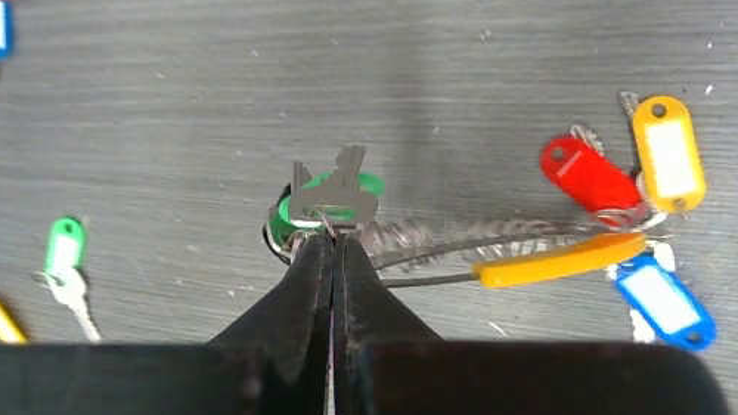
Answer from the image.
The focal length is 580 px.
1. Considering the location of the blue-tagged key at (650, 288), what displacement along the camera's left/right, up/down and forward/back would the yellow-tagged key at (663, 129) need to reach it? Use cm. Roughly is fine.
Left 0 cm, down 7 cm, forward 1 cm.
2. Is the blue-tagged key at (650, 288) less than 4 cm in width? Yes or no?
Yes.
